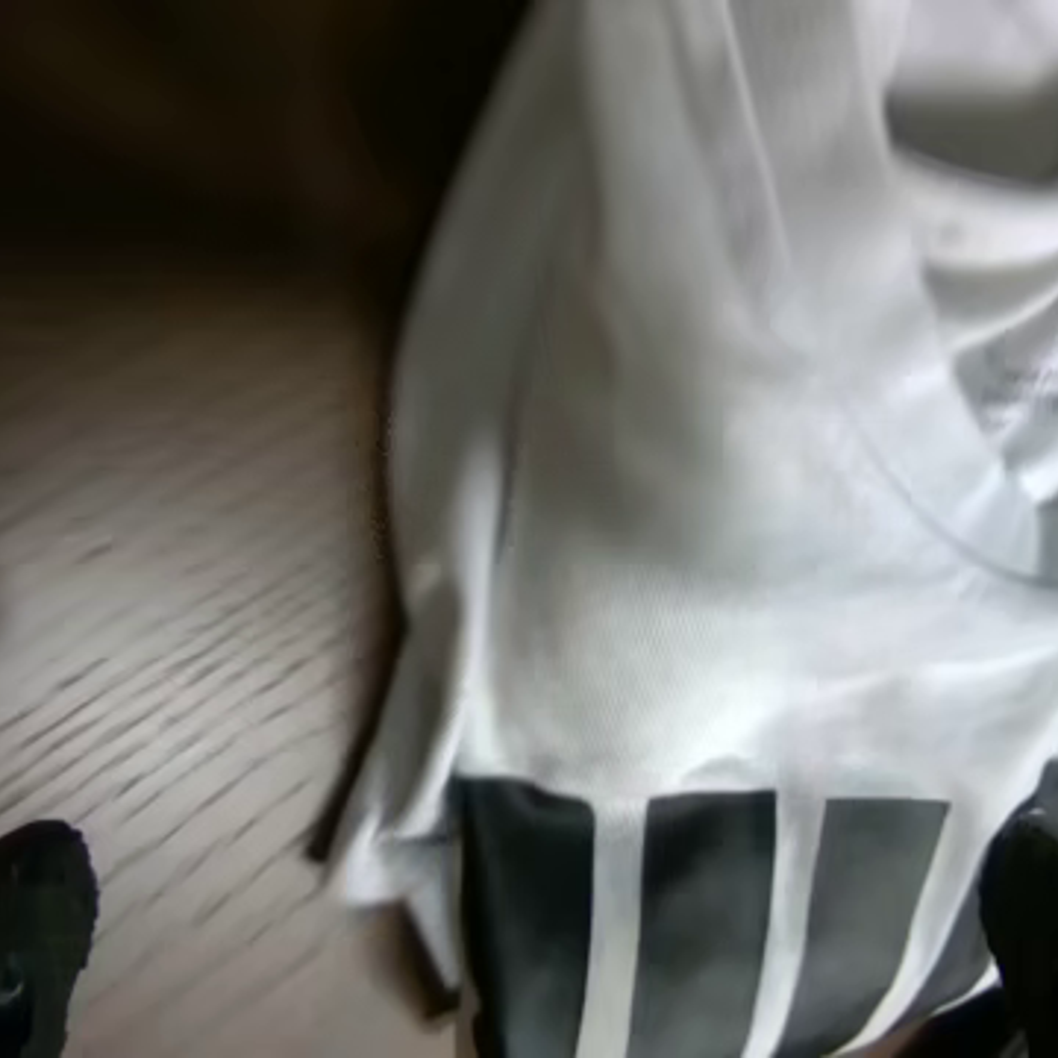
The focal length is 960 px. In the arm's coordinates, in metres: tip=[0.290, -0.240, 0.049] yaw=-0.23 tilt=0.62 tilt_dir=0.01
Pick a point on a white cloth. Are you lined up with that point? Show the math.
White cloth: pixel (877, 248)
Where the gripper would land if lowered straight down: (310, 654)
Gap right in the picture: about 0.058 m
Gap up in the picture: about 0.058 m
Picture right, in the arm's axes = (cos(yaw), sin(yaw)) = (cos(-0.23), sin(-0.23)) = (0.974, -0.228)
Picture up, in the arm's axes = (-sin(yaw), cos(yaw)) = (0.228, 0.974)
Move = gap right * picture right + gap up * picture up = 0.058 * (0.974, -0.228) + 0.058 * (0.228, 0.974) = (0.070, 0.043) m
Goal = tip + move = (0.290, -0.240) + (0.070, 0.043) = (0.360, -0.197) m
Length of the move = sqrt(0.070^2 + 0.043^2) = 0.082 m
Lined up (within 0.02 m)? 0.082 >= 0.02, so no
